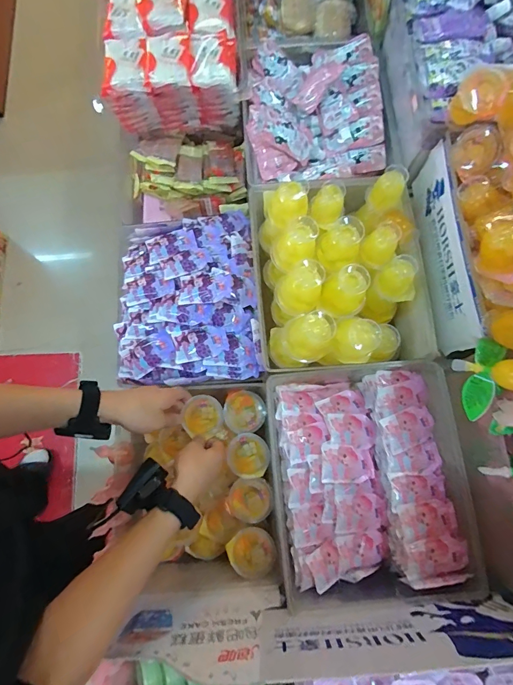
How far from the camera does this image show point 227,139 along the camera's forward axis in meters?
0.751

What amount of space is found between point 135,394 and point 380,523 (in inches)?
15.44

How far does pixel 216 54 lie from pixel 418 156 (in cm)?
38.5

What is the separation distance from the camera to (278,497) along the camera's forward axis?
0.537 m

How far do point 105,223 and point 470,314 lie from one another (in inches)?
68.53

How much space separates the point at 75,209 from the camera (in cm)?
176.5

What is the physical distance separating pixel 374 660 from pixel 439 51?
2.424 feet

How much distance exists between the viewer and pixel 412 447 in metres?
0.512

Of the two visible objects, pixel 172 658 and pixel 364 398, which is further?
pixel 364 398

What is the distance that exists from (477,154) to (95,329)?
158.2 centimetres

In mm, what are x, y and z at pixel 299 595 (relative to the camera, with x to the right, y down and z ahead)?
(57, 341, 483)

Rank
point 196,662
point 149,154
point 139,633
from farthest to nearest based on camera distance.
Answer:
point 149,154
point 139,633
point 196,662

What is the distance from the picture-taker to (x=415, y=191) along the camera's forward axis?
0.608 meters

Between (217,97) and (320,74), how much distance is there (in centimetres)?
18.6

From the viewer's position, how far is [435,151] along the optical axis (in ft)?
1.708

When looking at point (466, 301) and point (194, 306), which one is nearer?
point (466, 301)

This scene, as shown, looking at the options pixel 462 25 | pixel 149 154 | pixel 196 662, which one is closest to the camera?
pixel 196 662

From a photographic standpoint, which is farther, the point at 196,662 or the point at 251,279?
the point at 251,279

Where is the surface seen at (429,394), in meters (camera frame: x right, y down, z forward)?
(0.258, 0.077, 0.537)

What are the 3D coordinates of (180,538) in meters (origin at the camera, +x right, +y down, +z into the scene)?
(-0.124, 0.321, 0.588)

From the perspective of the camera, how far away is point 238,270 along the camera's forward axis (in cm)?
60.6

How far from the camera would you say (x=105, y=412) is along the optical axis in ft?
1.525

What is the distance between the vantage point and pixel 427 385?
541 millimetres
